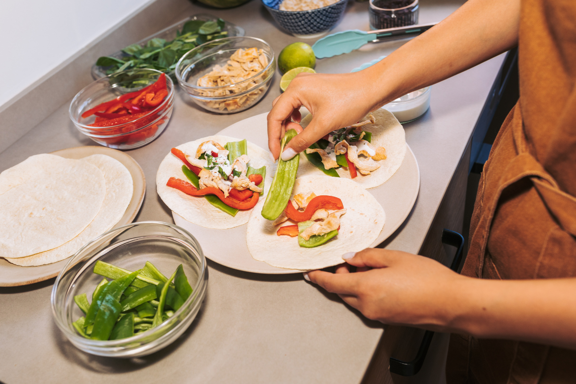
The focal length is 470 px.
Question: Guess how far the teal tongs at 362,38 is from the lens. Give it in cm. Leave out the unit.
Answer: 74

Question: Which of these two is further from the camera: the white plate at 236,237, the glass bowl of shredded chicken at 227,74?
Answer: glass bowl of shredded chicken

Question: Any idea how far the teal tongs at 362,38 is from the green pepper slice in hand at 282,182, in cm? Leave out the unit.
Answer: 34

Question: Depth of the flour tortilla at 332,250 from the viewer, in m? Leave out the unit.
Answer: 0.46

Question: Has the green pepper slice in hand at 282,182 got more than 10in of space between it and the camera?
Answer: Yep.

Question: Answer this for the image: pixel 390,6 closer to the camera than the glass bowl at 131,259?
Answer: Nope.

